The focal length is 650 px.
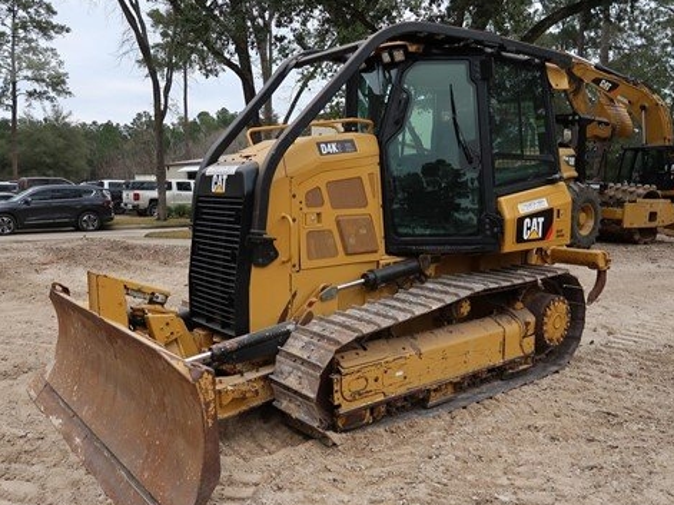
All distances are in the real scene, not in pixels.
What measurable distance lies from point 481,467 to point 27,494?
8.56 ft

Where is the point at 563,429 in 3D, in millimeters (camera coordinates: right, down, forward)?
(1553, 1219, 4423)

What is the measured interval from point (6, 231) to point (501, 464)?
1943cm

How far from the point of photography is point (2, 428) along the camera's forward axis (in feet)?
14.6

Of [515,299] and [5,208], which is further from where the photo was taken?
[5,208]

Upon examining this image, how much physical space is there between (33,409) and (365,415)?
2.48 meters

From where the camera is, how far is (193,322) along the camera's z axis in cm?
505

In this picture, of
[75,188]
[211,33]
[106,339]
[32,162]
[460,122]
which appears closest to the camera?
[106,339]

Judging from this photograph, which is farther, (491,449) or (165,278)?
(165,278)

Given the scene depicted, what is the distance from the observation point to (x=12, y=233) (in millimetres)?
19946

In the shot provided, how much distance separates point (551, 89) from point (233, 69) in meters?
14.1

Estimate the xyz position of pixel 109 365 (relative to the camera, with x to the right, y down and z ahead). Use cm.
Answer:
(-152, 75, 431)

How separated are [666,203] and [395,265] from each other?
13324mm

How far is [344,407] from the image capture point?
13.6 ft

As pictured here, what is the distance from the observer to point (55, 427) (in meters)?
4.42

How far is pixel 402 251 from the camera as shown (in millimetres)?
5028

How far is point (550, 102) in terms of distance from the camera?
19.2ft

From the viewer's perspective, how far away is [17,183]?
102 feet

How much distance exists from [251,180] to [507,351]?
96.5 inches

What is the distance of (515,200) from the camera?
5347 millimetres

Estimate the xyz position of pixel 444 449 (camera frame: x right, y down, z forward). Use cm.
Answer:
(68, 126, 411)

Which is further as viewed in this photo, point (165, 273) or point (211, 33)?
point (211, 33)

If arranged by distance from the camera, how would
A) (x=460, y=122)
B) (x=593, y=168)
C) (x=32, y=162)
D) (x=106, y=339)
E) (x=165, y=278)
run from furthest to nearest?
(x=32, y=162), (x=593, y=168), (x=165, y=278), (x=460, y=122), (x=106, y=339)
